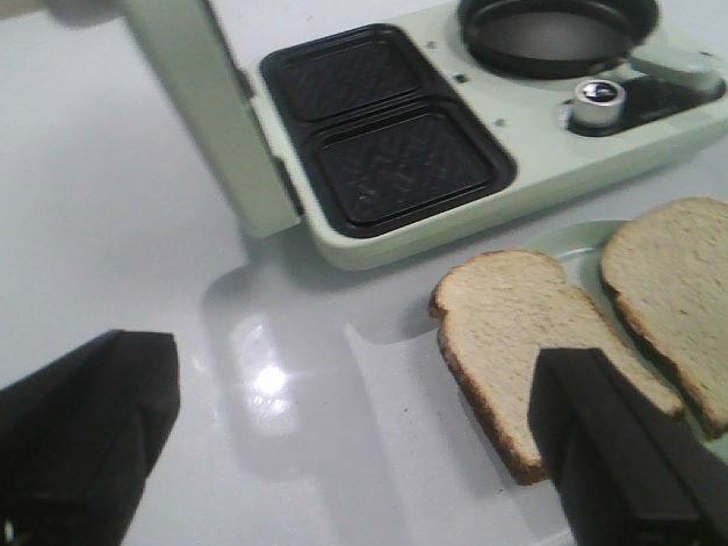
From the camera, how far is point <224, 406>?
Answer: 369 mm.
Where along the depth axis is point <43, 146>, counting from the camera?
Answer: 565 mm.
How far do you reckon point <206, 81> is from point <197, 108>?
Answer: 13 mm.
Distance of point <197, 108> from the lens?
Answer: 254 mm.
How far off is point <206, 81> from whoever took this picture?
Answer: 247 mm.
which one is more distant point <190, 185> or point <553, 164>
Answer: Point <190, 185>.
